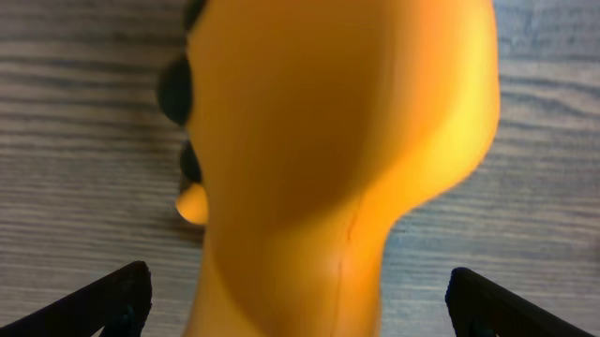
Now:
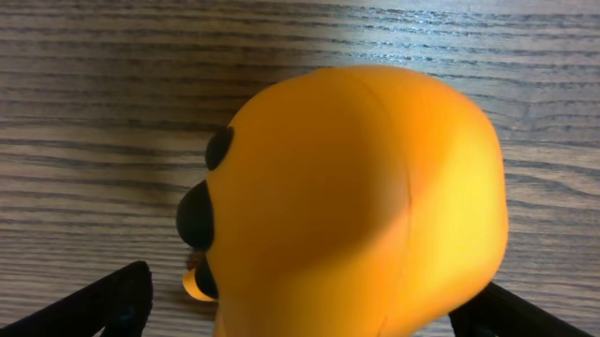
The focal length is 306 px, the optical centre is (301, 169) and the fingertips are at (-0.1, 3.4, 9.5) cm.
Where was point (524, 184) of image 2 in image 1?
[522, 104]
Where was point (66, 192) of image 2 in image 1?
[54, 114]
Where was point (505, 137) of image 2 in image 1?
[505, 50]
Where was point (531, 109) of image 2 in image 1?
[533, 18]
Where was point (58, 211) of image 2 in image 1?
[48, 134]
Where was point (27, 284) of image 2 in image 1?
[25, 211]
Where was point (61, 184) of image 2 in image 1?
[49, 106]
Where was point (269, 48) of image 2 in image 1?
out of view
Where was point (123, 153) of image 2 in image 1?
[110, 72]
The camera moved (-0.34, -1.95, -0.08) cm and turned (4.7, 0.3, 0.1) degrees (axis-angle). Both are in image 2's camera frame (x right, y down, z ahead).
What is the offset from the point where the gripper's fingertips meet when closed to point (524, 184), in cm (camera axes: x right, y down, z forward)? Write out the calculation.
Same point in image 1: (522, 104)
Lens distortion: small
With the camera's turn undone = (522, 104) rotated by (-4.7, -0.3, -0.1) degrees = (516, 130)
Disparity in y = 130 - 184 = -54 px
Pixels from centre = 130 - 169 = -39 px
Depth = (focal length * move down - pixels from centre * move ahead) / disparity = (306 * (-1.95) - (-39) * (-0.08)) / (-54) = (-596.7 - 3.12) / (-54) = -599.82 / (-54) = 11.1 cm
Right of the camera = (x - centre x) * depth / focal length = (524 - 301) * 11.1 / 306 = 8.1 cm
Down from the camera = (y - centre y) * depth / focal length = (184 - 169) * 11.1 / 306 = 0.5 cm
Offset = (right, down, depth) - fingertips = (8.1, 0.5, 11.1) - (-0.1, 3.4, 9.5) = (8.2, -2.9, 1.6) cm
Between the fingers? no
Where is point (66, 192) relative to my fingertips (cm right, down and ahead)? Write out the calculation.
Same point in image 1: (54, 114)
Lens distortion: small
With the camera's turn undone = (54, 114) rotated by (-4.7, -0.3, -0.1) degrees = (54, 140)
Disparity in y = 140 - 192 = -52 px
Pixels from centre = 140 - 169 = -29 px
Depth = (focal length * move down - pixels from centre * move ahead) / disparity = (306 * (-1.95) - (-29) * (-0.08)) / (-52) = (-596.7 - 2.32) / (-52) = -599.02 / (-52) = 11.5 cm
Right of the camera: about -9.0 cm
Down from the camera: about 0.9 cm
Offset = (right, down, depth) - fingertips = (-9.0, 0.9, 11.5) - (-0.1, 3.4, 9.5) = (-8.9, -2.5, 2.0) cm
Between the fingers? no
